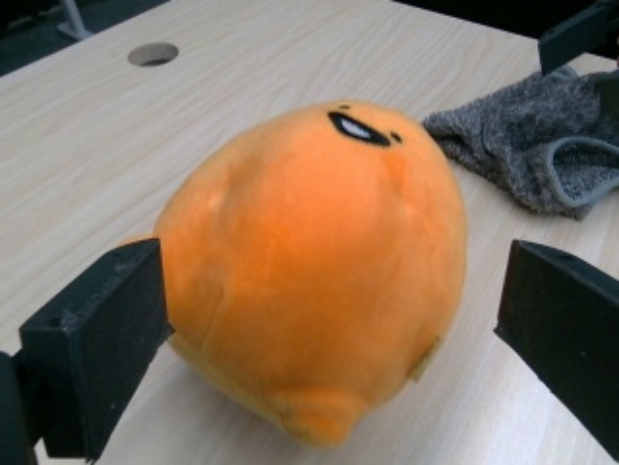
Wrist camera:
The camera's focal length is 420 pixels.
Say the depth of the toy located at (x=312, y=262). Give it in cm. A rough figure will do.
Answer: 10 cm
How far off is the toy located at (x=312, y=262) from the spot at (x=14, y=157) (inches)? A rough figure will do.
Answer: 12 in
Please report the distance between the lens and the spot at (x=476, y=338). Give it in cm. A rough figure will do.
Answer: 22 cm
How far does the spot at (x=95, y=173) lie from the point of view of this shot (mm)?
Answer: 296 mm
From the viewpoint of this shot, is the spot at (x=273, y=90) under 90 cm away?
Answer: yes
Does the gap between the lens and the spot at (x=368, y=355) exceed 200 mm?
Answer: no
